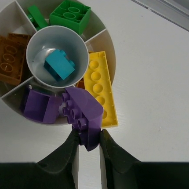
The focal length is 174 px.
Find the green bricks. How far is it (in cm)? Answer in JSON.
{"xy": [70, 13], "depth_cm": 18.3}
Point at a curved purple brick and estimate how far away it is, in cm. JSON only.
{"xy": [85, 114], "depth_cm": 13.1}
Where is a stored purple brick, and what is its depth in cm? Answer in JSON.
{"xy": [39, 107], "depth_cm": 19.7}
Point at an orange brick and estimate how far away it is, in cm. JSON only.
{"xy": [6, 59], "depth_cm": 19.3}
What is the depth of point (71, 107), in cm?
14.9
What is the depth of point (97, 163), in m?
0.077
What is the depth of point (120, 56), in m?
0.319
